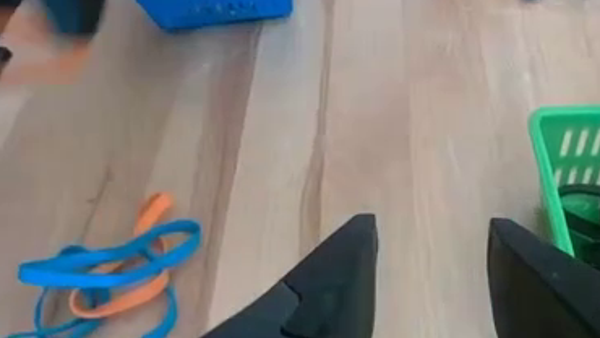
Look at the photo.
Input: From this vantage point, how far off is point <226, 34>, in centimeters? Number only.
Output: 35.3
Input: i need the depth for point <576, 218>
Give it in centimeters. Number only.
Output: 22.0
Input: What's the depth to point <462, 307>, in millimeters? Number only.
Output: 223
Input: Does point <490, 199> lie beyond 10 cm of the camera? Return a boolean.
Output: true
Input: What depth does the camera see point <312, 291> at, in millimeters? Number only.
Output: 72
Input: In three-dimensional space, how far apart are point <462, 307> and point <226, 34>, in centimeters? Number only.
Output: 23.0
